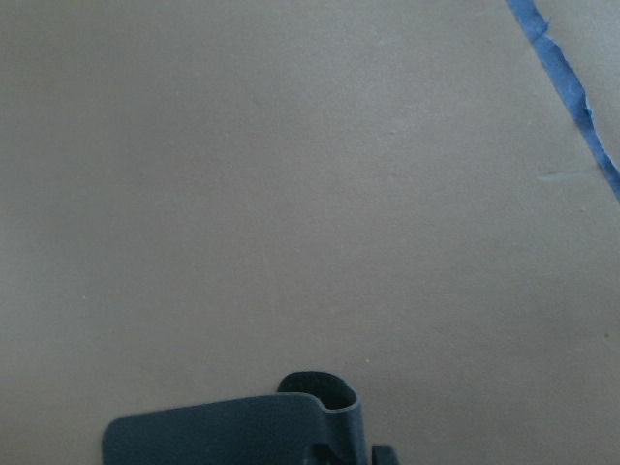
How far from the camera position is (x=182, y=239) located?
209 millimetres

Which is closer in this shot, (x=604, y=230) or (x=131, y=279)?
(x=604, y=230)

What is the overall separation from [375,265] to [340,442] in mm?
70

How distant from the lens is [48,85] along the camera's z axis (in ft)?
0.78

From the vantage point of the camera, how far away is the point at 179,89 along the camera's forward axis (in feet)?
0.73

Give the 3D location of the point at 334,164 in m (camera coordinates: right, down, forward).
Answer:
(0.011, -0.030, 0.203)

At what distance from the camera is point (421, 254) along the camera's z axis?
0.19m

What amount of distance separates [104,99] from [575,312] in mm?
239

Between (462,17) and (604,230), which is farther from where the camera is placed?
(462,17)

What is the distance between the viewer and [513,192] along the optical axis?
7.40 inches

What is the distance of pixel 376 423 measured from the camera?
0.592 feet

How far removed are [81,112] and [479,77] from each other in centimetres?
19.5

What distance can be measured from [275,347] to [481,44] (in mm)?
163

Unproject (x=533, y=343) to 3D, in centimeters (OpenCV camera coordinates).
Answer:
(8.7, 4.4, 17.6)

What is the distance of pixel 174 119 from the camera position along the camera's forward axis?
221 mm

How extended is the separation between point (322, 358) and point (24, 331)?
0.14m

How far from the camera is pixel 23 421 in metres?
0.20

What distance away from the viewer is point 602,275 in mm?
177

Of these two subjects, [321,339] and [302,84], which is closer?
[321,339]

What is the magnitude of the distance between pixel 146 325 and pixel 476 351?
0.469 ft

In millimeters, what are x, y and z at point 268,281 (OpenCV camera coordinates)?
(-19, 22, 198)
